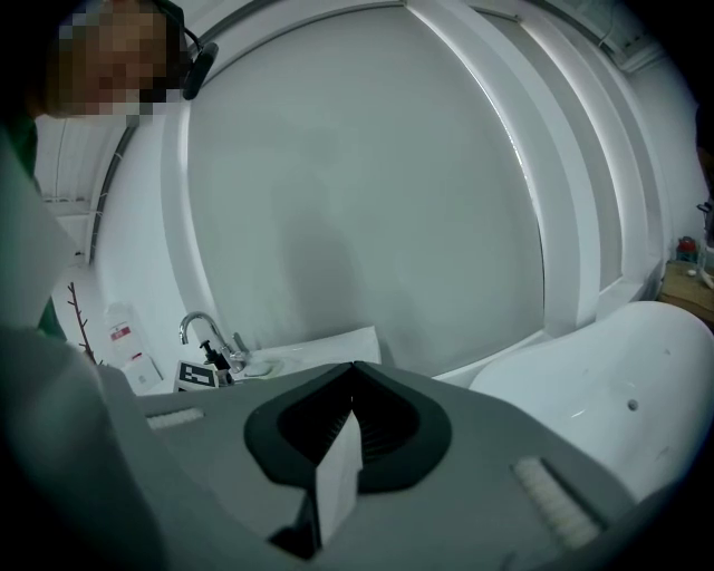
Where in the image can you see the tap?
(237, 359)

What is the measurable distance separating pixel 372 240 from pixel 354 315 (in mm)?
296

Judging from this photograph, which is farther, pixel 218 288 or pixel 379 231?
pixel 218 288

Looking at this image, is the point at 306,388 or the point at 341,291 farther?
the point at 341,291

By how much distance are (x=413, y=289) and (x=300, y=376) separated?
1.911 ft

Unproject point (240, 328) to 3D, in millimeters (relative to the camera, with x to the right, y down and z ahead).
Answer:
(-584, 238, 735)

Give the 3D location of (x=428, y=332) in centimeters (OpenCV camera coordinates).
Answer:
(29.2, 20.8, 63.3)

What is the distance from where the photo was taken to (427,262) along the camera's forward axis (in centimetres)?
59.2

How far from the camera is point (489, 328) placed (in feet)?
1.976

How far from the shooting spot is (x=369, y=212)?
23.13 inches

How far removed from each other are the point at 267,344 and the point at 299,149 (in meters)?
0.881

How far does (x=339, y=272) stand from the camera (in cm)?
63.7

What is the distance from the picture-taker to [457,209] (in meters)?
0.545

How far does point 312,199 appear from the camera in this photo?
601 mm

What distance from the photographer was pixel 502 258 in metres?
0.549

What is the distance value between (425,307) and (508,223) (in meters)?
0.487

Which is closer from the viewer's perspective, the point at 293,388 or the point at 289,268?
the point at 293,388

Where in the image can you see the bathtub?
[625,379]

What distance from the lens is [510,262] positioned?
54.7cm
